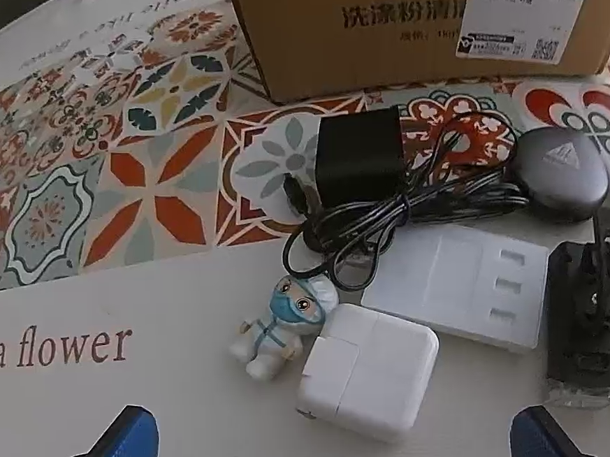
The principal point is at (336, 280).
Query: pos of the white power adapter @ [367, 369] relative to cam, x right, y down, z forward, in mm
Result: (12, 29, 151)
